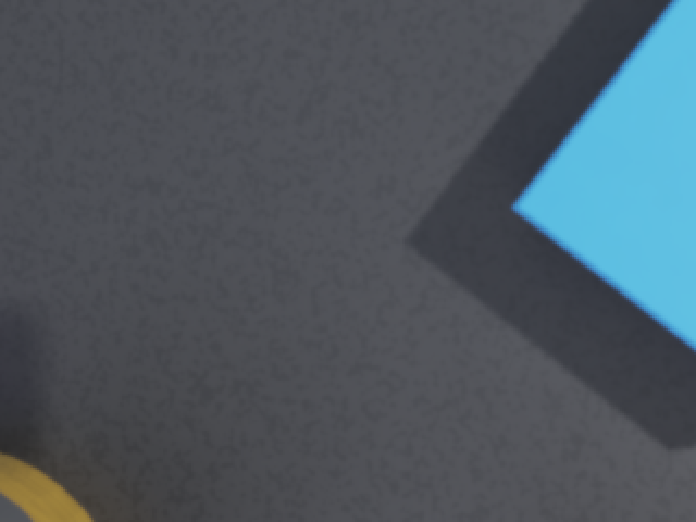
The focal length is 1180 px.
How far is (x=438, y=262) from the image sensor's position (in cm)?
18.2

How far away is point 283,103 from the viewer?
18.8cm

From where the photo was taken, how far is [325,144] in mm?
186

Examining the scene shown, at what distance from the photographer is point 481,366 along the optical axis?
18.1 centimetres

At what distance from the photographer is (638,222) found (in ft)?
0.46

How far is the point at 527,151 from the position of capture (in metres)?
0.18

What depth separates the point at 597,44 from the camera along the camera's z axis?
0.18 metres

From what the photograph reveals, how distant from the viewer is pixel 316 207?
0.613 feet

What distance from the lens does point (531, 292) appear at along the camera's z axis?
0.18 metres
